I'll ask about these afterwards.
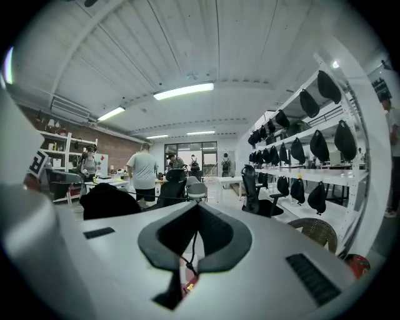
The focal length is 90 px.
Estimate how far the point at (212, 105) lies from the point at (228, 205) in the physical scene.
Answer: 2.92 m
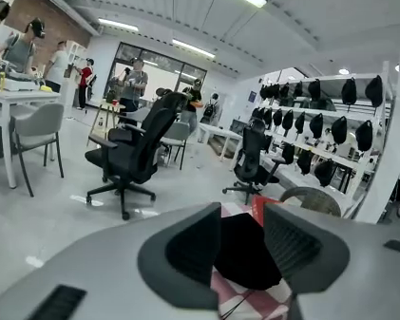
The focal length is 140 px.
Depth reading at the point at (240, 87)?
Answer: 4.45 m
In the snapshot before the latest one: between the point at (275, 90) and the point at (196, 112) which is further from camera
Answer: The point at (196, 112)
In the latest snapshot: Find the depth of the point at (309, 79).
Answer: 1.22 m
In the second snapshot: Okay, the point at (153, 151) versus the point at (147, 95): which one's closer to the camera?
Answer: The point at (153, 151)
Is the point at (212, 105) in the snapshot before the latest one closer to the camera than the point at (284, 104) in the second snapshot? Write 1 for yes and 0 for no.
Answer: 0
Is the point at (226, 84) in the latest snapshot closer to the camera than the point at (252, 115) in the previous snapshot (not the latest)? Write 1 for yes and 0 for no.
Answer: 0
